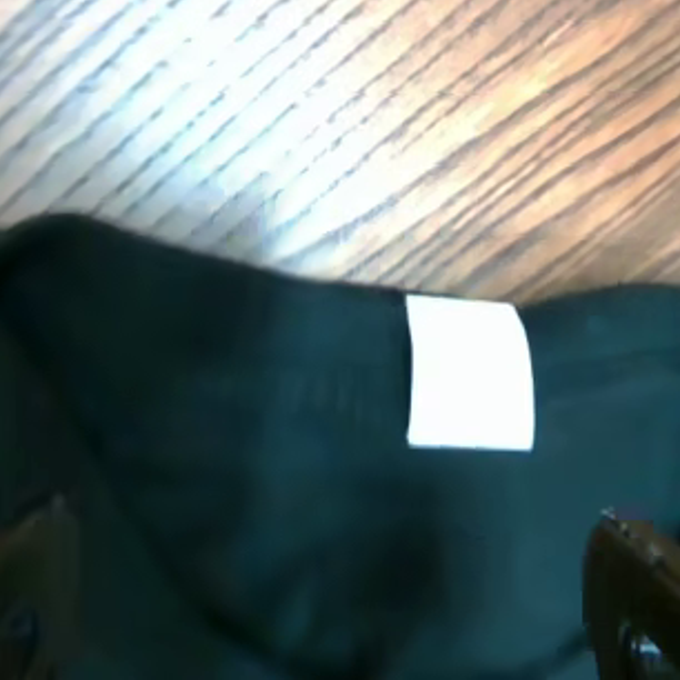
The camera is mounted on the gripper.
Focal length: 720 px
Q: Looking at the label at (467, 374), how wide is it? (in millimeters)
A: Roughly 31 millimeters.
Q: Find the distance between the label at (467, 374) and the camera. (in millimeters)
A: Roughly 184 millimeters.
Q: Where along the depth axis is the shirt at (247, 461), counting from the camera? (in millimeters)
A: Roughly 177 millimeters.
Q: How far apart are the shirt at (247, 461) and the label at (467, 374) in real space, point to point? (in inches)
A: Roughly 2 inches.
